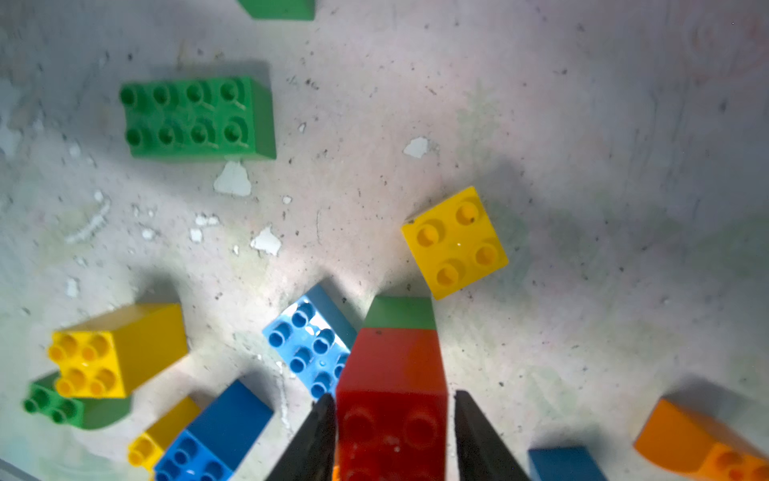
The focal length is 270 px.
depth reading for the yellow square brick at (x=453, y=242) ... 10.5 centimetres
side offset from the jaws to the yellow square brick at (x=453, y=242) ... 2.5 centimetres to the right
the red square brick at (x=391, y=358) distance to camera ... 9.1 centimetres
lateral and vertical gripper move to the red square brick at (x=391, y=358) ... 0.0 centimetres to the right / 1.7 centimetres up
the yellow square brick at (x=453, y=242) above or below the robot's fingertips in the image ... above
